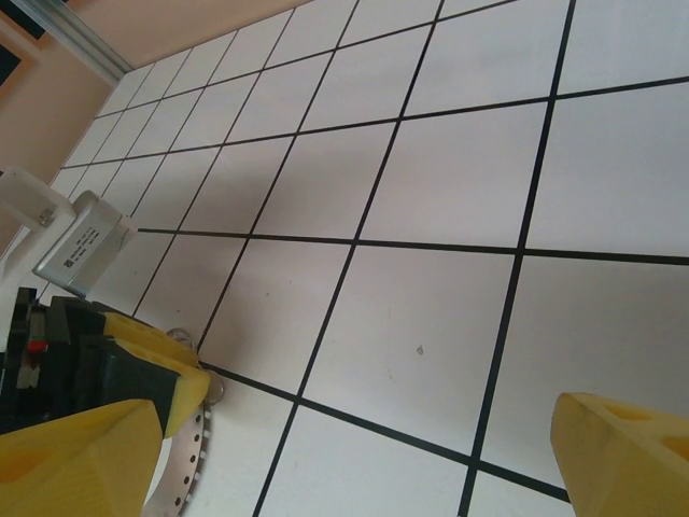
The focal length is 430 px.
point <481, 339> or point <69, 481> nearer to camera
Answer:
point <69, 481>
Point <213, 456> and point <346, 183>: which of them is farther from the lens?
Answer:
point <346, 183>
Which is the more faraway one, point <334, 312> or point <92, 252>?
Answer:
point <334, 312>
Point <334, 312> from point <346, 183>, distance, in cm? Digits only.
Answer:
9.8
